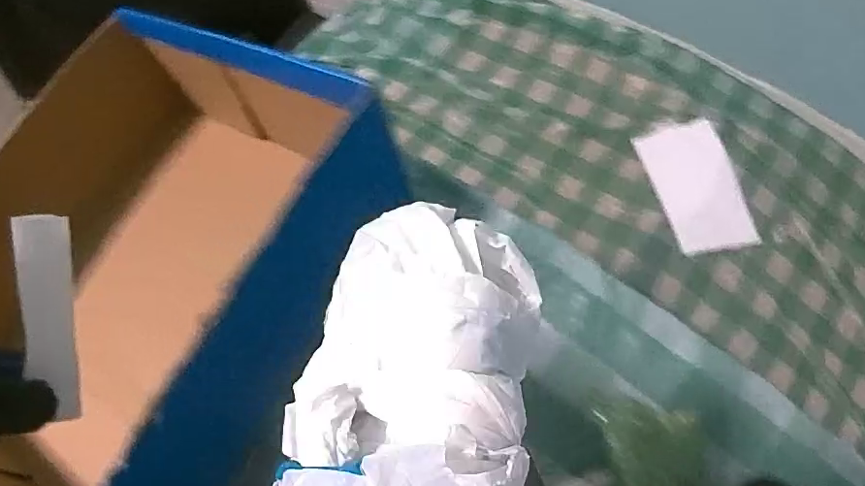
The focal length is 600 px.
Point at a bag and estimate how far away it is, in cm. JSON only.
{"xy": [416, 444], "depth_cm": 9.9}
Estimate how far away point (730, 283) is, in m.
0.63
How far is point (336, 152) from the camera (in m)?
0.26
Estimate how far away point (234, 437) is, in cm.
31.0
